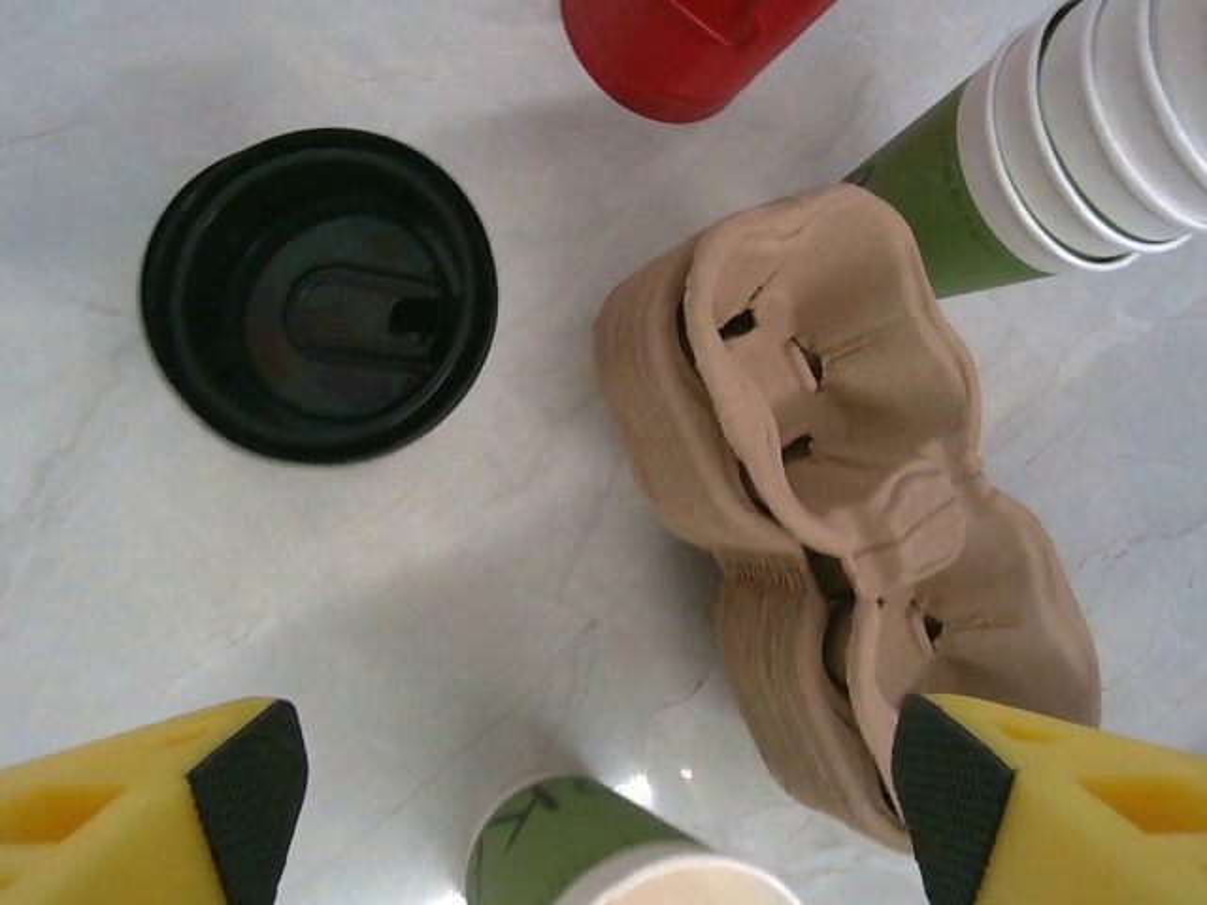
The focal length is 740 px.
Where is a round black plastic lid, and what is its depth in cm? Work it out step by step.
Position in the image: (321, 291)
Opposite edges: (163, 368), (481, 227)
Apparent span = sqrt((481 - 163)^2 + (368 - 227)^2) = 348 px
Real span: about 9.0 cm
Distance = focal length * real span / apparent span = 740 * 9.0 / 348 = 19.1 cm
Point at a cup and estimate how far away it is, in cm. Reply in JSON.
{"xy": [562, 843], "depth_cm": 20.8}
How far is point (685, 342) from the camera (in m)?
0.214
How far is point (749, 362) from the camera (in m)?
0.249
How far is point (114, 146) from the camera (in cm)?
24.1
